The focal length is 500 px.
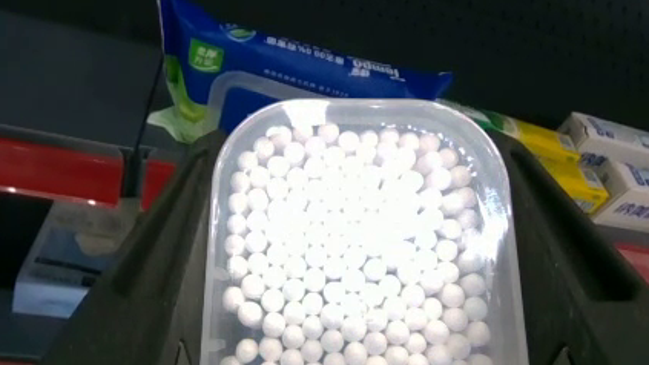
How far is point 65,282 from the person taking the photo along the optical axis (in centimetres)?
66.1

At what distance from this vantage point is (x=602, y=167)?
478 mm

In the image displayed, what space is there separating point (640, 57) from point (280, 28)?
493 mm

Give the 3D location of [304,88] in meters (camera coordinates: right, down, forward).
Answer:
(-0.013, -0.062, 0.327)

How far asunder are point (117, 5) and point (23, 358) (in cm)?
46.2

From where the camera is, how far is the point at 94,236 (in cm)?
71.8

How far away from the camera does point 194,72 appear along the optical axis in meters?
0.320

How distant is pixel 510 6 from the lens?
627 millimetres

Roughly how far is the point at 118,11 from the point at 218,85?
0.220 metres

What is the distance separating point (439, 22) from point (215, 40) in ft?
1.342

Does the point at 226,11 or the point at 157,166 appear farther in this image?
the point at 226,11

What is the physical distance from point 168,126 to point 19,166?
104 millimetres

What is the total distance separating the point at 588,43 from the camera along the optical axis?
0.668 meters

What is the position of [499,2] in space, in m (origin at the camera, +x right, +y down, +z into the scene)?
(0.217, -0.224, 0.621)

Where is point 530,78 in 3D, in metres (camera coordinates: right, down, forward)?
(0.285, -0.144, 0.700)

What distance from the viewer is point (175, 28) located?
12.13 inches

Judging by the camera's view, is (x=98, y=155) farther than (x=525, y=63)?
No

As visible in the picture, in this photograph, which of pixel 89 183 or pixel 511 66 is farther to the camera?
pixel 511 66

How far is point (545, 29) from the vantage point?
2.138 feet

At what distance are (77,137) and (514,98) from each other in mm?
583

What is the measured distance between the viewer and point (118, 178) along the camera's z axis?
1.182ft
